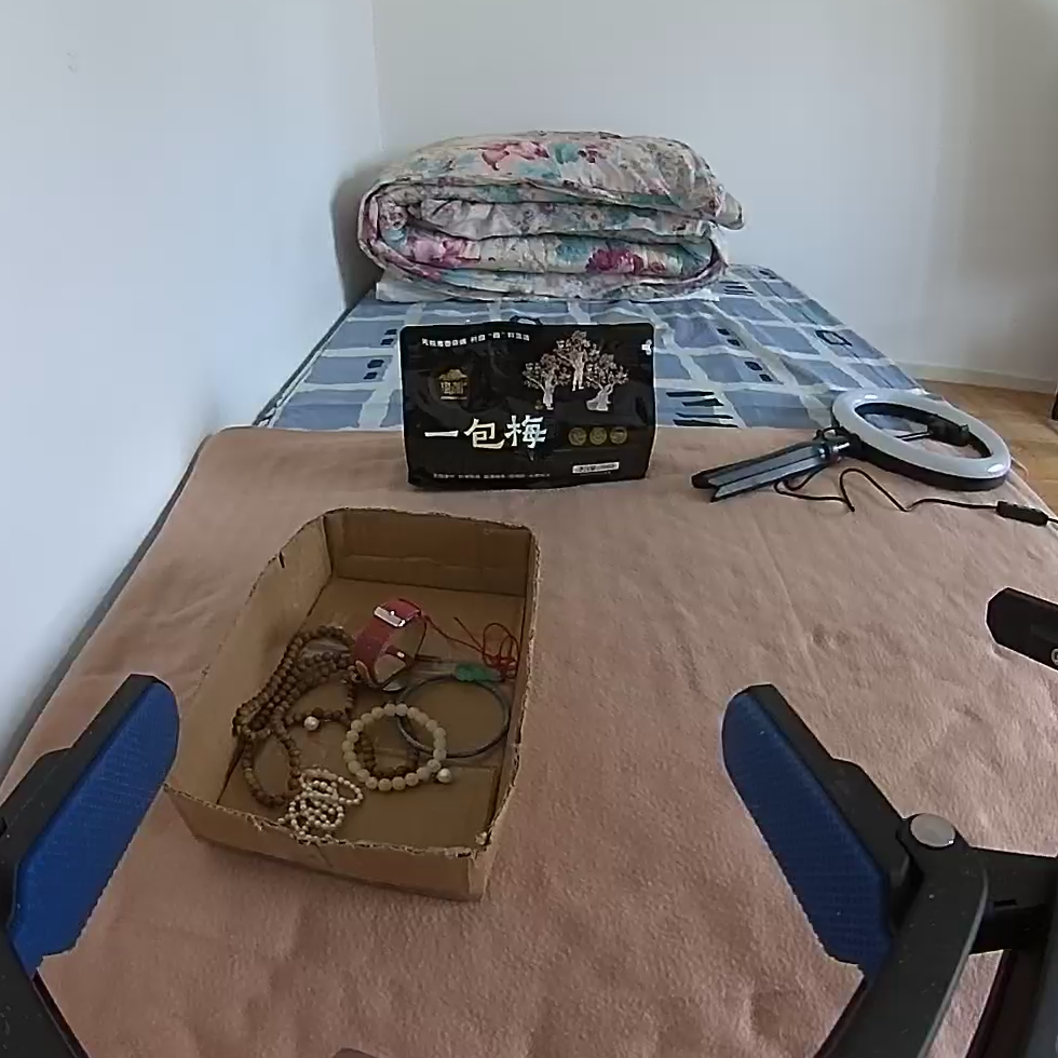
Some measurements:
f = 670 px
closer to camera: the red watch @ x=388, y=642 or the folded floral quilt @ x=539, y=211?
The red watch is nearer the lens.
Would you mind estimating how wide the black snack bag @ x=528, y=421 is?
Just about 15.5 centimetres.
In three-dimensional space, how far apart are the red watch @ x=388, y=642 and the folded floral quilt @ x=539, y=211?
I'd say 100.7 centimetres.
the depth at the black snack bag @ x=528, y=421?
Looks like 59.8 centimetres.
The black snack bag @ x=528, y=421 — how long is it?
close to 23.5 centimetres
